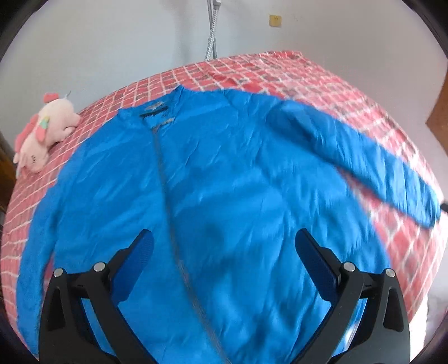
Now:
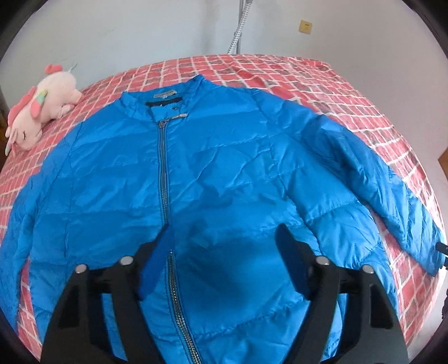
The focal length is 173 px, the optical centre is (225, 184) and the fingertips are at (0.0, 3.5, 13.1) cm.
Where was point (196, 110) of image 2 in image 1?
[181, 114]
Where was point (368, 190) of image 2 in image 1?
[328, 150]
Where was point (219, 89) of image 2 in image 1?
[197, 94]
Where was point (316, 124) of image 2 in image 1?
[278, 107]
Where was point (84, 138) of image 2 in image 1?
[93, 150]
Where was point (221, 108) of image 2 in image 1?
[200, 109]
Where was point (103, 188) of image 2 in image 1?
[114, 183]
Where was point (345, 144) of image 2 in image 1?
[304, 119]
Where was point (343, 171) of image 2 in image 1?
[305, 139]
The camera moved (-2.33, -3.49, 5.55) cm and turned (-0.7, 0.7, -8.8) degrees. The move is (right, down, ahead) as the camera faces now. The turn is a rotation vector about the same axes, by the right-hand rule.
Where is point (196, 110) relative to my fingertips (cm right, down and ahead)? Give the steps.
Match in image 1: (181, 114)
Lens distortion: small
With the camera's turn undone = (181, 114) rotated by (0.7, -0.7, 8.8) degrees = (190, 105)
Parallax in x = 190 - 196 = -6 px, too small to triangulate
Depth by eye ~ 24.5 cm
Right of the camera ~ -4.4 cm
Down from the camera ~ -11.3 cm
Offset = (right, down, depth) - fingertips = (-4.4, -11.3, 24.5) - (0.0, 3.5, 13.1) = (-4.4, -14.8, 11.4) cm
Is that point where the fingertips would close? no
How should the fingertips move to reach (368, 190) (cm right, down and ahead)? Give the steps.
Match in image 1: (328, 150)
Lens distortion: too large to triangulate
Depth by eye ~ 15.5 cm
Right of the camera ~ 17.3 cm
Down from the camera ~ 0.7 cm
Offset = (right, down, depth) - fingertips = (17.3, 0.7, 15.5) - (0.0, 3.5, 13.1) = (17.3, -2.8, 2.4) cm
Is that point where the fingertips would close? no
